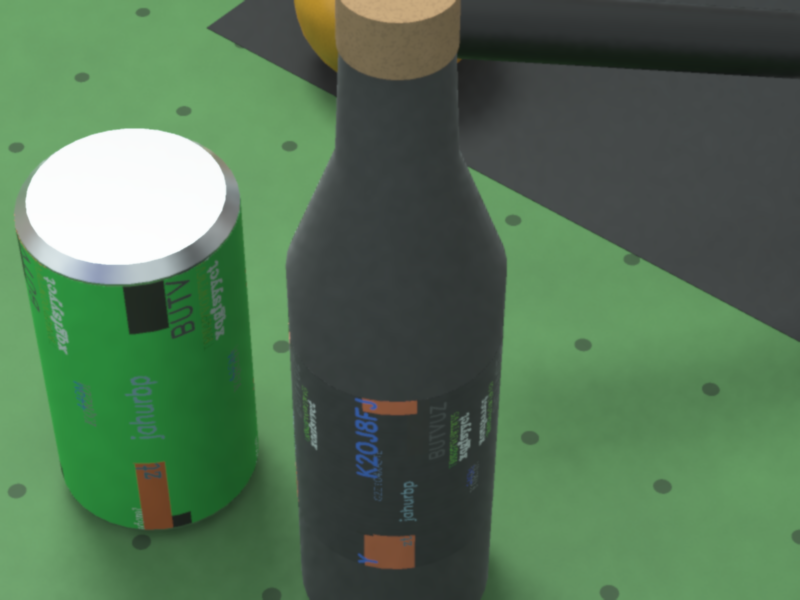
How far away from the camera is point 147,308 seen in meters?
0.558

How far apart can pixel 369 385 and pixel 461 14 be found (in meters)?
0.138

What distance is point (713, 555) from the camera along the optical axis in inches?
24.83

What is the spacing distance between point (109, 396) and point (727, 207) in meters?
0.273

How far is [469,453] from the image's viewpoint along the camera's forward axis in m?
0.552

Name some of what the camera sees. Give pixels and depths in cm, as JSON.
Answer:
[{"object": "can", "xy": [142, 325], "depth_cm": 56.2}]

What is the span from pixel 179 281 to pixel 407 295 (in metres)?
0.085

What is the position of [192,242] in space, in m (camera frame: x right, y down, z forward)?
(-0.059, -0.016, 0.555)

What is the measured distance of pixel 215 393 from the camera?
598mm

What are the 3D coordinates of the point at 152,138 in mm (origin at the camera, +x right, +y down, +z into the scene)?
(-74, -49, 586)

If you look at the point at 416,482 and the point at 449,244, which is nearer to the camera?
the point at 449,244

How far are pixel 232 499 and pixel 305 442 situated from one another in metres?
0.089

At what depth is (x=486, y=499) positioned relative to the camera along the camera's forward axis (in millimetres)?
581

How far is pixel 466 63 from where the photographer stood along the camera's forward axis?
80.3 centimetres

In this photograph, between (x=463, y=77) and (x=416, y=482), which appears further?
(x=463, y=77)

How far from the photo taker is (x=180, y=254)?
1.815ft

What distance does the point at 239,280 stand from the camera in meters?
0.583

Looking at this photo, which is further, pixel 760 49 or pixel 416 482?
pixel 760 49
